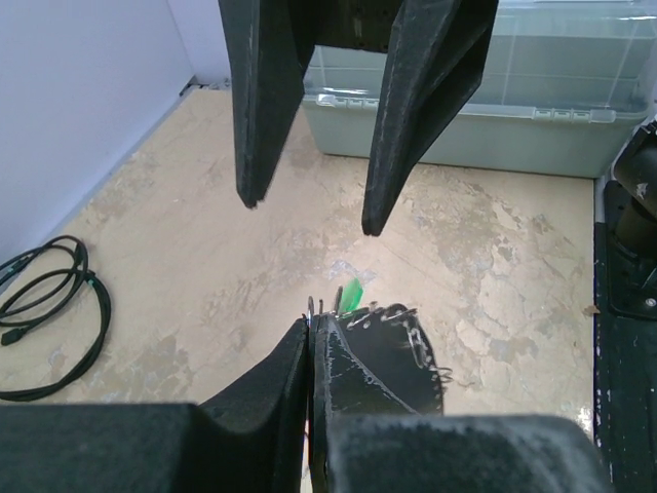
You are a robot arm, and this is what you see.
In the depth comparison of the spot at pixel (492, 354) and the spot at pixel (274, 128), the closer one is the spot at pixel (274, 128).
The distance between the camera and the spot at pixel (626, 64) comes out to 44.6 centimeters.
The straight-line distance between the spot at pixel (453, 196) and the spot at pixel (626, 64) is 23.4 centimeters.
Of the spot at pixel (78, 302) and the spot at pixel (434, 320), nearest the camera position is the spot at pixel (434, 320).
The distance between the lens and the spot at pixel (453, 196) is 58.4 centimeters.
